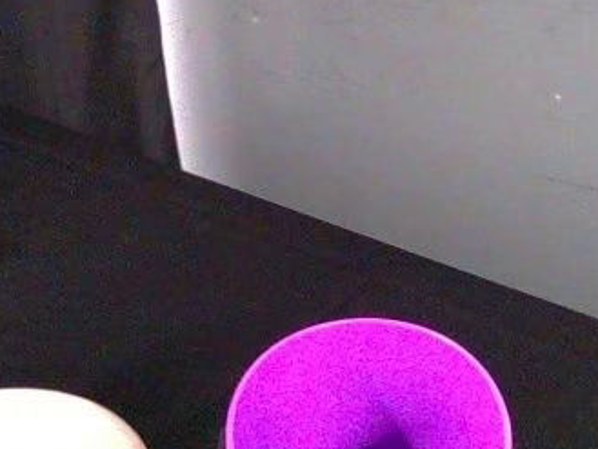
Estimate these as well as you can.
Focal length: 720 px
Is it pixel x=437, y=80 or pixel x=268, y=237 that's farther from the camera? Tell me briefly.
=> Looks like pixel x=437, y=80.
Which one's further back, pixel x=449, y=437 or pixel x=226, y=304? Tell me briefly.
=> pixel x=226, y=304
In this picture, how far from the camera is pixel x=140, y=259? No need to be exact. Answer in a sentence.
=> The depth is 529 mm.
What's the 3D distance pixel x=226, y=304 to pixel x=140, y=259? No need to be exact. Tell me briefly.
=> Close to 90 mm.
